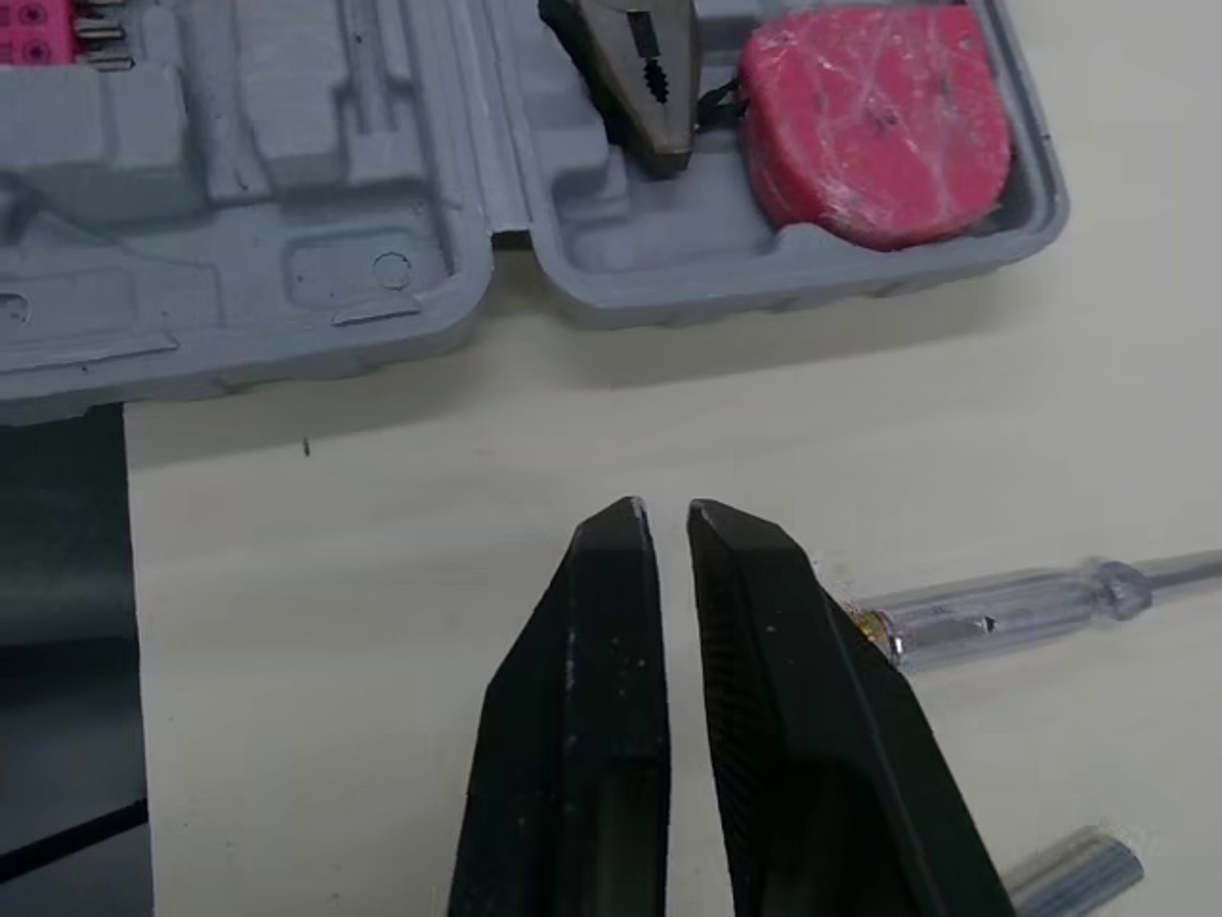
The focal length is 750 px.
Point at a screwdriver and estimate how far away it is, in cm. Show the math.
Pixel: (927, 629)
Opposite edges: (1032, 570), (1045, 639)
Size in the image = sqrt((1045 - 1032)**2 + (639 - 570)**2) = 70 px
Actual size ~ 1.5 cm
Distance from the camera = focal length * actual size / size in the image = 750 * 1.5 / 70 = 16.1 cm
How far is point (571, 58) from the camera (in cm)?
15.9
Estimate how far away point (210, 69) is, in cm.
14.6
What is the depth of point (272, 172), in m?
0.143
